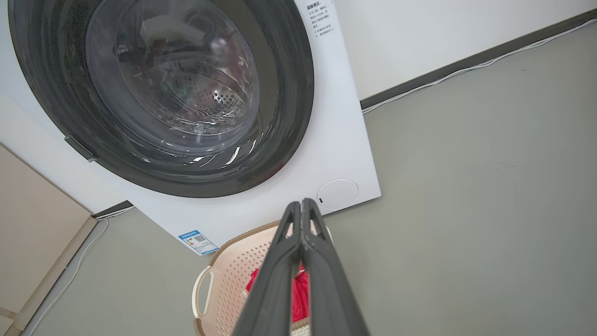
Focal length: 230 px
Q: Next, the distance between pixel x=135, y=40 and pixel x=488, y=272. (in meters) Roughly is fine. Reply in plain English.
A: Straight-line distance, pixel x=135, y=40 to pixel x=488, y=272: 0.78 meters.
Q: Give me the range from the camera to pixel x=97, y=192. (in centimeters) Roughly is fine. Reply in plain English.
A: In camera coordinates, pixel x=97, y=192 has a depth of 128 centimeters.
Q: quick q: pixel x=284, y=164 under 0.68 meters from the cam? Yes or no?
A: Yes
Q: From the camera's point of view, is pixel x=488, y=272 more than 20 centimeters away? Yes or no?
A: Yes
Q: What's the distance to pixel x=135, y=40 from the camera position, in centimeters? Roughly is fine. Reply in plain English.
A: The range from the camera to pixel x=135, y=40 is 39 centimeters.
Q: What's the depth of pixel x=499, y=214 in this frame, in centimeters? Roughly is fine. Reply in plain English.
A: The depth of pixel x=499, y=214 is 49 centimeters.
